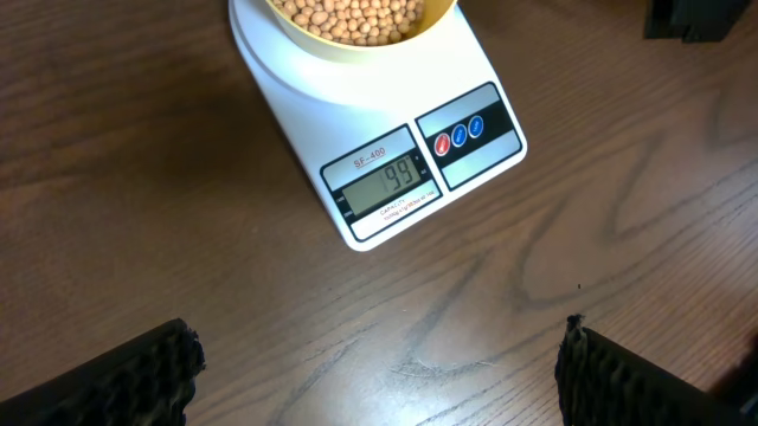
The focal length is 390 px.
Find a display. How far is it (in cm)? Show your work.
Pixel: (396, 176)
Endpoints: (348, 202), (414, 166)
Size in the image = sqrt((414 - 348)^2 + (202 - 166)^2) = 75 px
Actual size: about 5.0 cm
Depth = focal length * actual size / size in the image = 390 * 5.0 / 75 = 26.0 cm
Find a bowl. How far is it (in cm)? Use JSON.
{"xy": [329, 51], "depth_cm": 20.1}
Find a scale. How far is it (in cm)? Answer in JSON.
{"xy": [400, 141], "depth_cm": 25.4}
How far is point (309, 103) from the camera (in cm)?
24.2
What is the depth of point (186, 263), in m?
0.242
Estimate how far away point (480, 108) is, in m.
0.270
